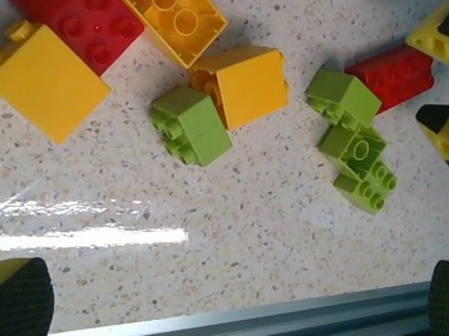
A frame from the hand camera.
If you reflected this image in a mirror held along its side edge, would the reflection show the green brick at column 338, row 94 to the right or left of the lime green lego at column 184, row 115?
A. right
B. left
B
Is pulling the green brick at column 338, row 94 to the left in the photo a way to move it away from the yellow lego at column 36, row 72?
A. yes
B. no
B
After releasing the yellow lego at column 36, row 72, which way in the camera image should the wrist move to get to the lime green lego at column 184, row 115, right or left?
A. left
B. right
B
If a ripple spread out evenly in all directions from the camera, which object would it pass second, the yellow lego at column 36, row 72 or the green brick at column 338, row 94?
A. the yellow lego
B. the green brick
B
